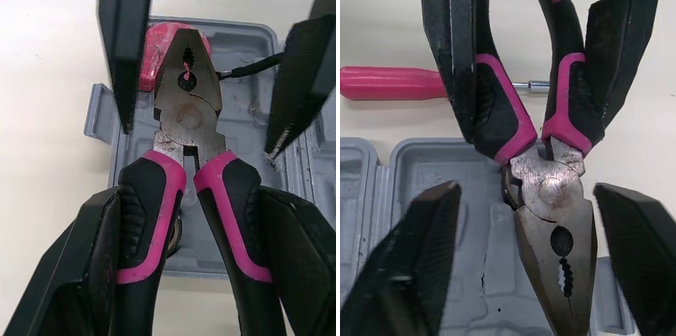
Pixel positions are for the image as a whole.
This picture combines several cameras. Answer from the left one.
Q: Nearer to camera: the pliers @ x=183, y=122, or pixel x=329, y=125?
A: pliers @ x=183, y=122
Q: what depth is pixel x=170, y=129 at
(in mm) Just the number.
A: 108
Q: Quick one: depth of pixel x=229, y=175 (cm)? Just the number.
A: 8.7
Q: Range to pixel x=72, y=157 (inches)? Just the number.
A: 7.8
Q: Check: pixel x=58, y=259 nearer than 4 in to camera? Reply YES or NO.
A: YES
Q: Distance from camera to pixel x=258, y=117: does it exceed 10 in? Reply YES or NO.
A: NO
